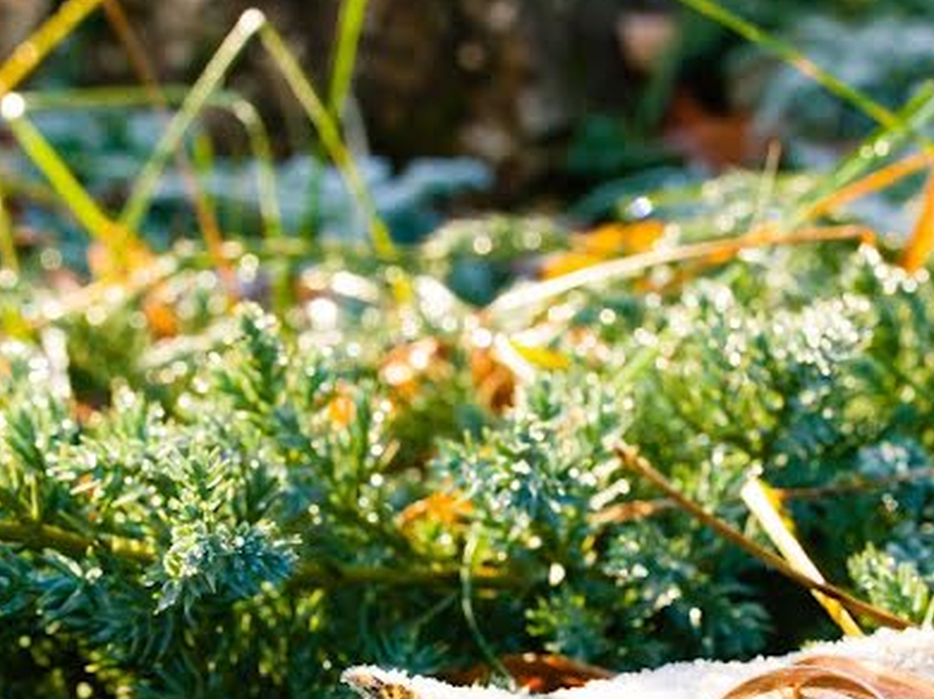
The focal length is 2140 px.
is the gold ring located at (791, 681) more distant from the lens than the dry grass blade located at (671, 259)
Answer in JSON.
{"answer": false}
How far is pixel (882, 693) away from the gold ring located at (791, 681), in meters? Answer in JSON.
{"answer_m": 0.009}
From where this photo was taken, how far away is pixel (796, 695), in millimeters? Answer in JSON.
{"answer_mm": 214}
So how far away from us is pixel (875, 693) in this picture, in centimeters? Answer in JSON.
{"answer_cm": 21.2}
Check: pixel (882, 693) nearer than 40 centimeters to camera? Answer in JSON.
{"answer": true}
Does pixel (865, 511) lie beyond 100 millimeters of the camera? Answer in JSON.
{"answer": true}
